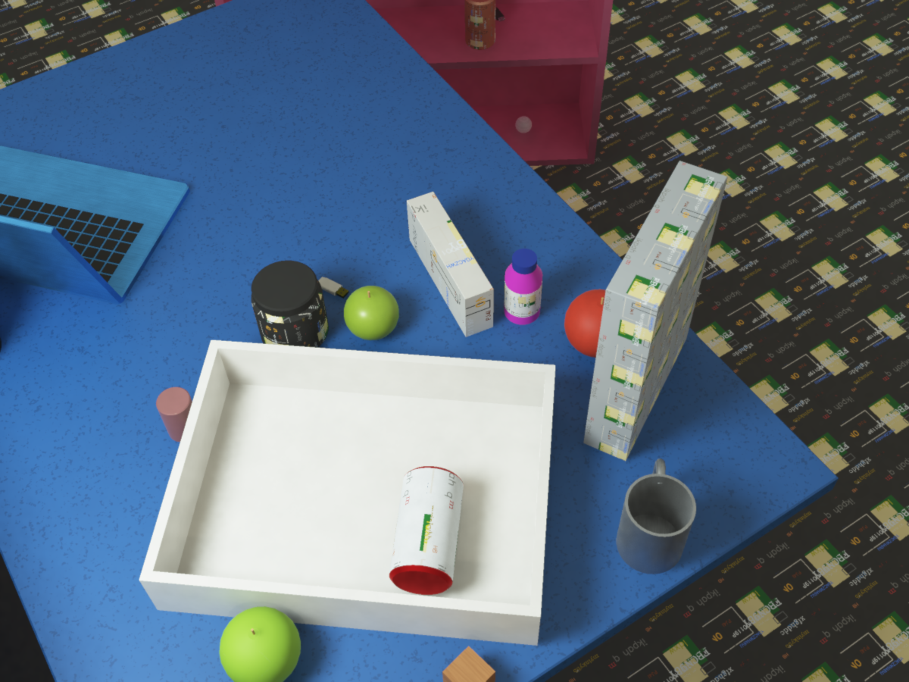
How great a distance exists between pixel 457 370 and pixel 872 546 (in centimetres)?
111.7

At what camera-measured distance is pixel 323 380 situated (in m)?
1.27

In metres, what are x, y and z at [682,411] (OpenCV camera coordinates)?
(0.268, 0.084, 1.260)

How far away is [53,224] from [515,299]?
0.64 m

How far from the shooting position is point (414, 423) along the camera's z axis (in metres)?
1.25

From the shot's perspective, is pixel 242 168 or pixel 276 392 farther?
pixel 242 168

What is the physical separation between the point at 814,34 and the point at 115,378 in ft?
7.34

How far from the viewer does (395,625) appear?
109.2cm

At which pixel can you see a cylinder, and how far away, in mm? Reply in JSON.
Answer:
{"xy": [174, 411], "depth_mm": 1203}

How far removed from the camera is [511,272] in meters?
1.29

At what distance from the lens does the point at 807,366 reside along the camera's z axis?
2.21 m

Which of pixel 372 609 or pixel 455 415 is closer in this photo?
pixel 372 609

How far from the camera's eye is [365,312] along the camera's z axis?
1286 millimetres

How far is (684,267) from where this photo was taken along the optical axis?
105.8cm

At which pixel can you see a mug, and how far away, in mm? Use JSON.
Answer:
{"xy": [657, 514], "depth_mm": 1173}

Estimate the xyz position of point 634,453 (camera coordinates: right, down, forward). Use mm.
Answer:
(207, 129, 1228)

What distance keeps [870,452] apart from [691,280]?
1117 millimetres

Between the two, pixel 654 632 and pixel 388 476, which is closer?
pixel 388 476

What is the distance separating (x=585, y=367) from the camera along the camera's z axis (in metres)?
1.30
